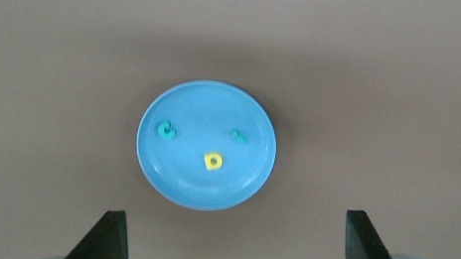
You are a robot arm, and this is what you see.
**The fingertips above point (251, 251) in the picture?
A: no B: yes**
B: yes

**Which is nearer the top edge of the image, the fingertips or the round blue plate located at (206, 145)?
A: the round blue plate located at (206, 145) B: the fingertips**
A: the round blue plate located at (206, 145)

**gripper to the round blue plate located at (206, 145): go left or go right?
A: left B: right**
A: left

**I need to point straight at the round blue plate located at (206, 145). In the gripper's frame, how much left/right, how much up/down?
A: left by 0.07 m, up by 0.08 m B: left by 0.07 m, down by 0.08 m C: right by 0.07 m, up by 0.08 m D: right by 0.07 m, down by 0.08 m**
B: left by 0.07 m, down by 0.08 m

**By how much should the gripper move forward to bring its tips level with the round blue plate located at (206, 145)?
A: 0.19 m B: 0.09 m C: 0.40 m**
C: 0.40 m

